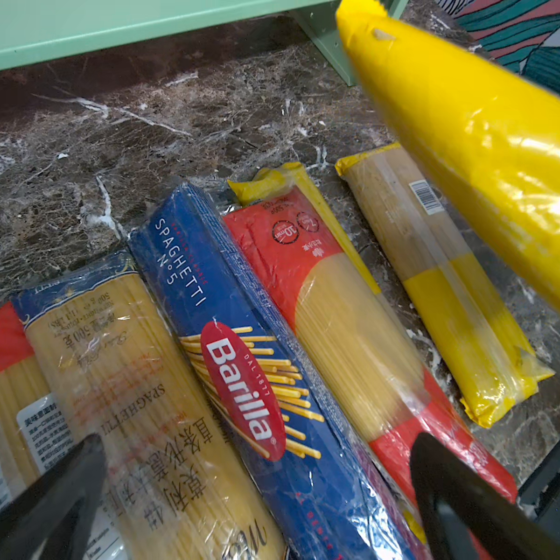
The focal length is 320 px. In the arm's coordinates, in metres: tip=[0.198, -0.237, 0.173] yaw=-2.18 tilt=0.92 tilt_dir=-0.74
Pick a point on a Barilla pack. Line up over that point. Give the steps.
Barilla pack: pixel (253, 369)
Where the gripper would land: (222, 442)
Offset right in the image ~ 0.014 m
Offset up in the image ~ 0.037 m
Image right, in the arm's axes = (cos(yaw), sin(yaw)) = (cos(-2.18), sin(-2.18)) = (-0.572, -0.820)
Image up, in the arm's axes = (-sin(yaw), cos(yaw)) = (0.820, -0.572)
Move = offset right * image right + offset up * image up = 0.014 * (-0.572, -0.820) + 0.037 * (0.820, -0.572) = (0.022, -0.033) m
Target = tip + move = (0.198, -0.237) + (0.022, -0.033) = (0.220, -0.270) m
Length of the move = sqrt(0.022**2 + (-0.033)**2) = 0.040 m
Lined up before the move (within 0.02 m)? 0.040 >= 0.02, so no
